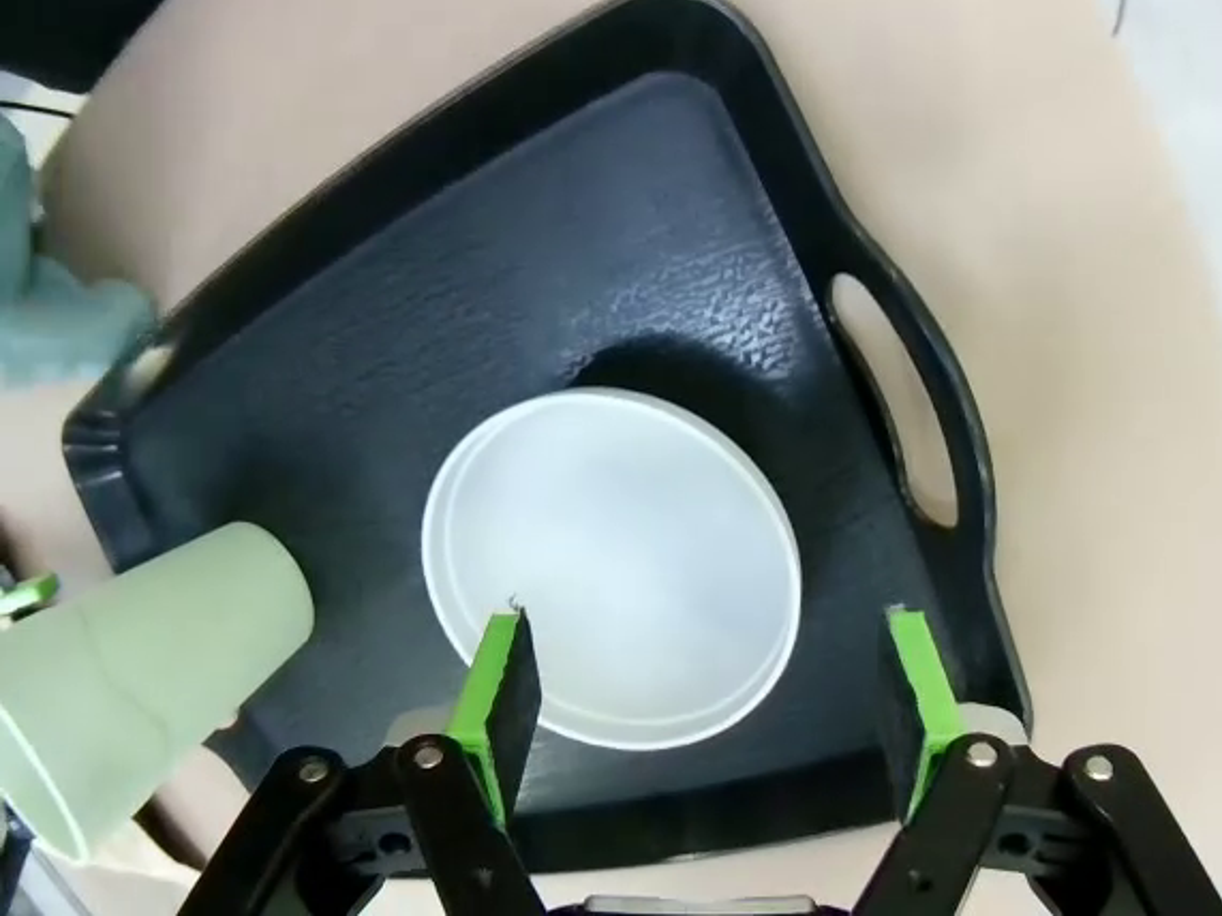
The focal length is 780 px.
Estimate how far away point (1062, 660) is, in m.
0.250
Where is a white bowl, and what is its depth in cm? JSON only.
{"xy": [608, 563], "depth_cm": 25.6}
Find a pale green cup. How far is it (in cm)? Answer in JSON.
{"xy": [140, 668], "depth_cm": 21.2}
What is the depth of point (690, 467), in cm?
24.8
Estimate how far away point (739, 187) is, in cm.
23.0
